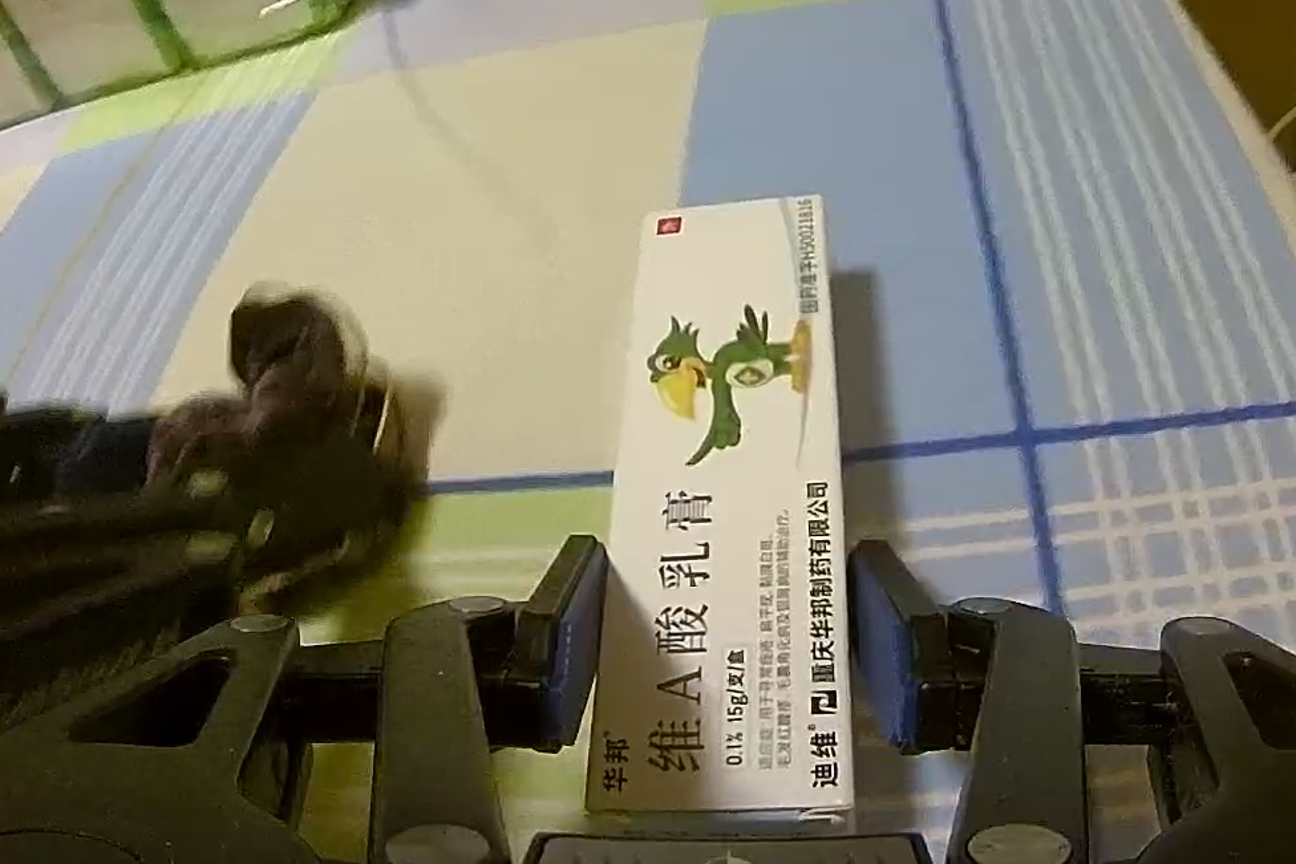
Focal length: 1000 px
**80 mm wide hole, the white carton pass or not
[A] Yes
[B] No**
[A]

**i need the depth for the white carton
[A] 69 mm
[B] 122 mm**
[B]

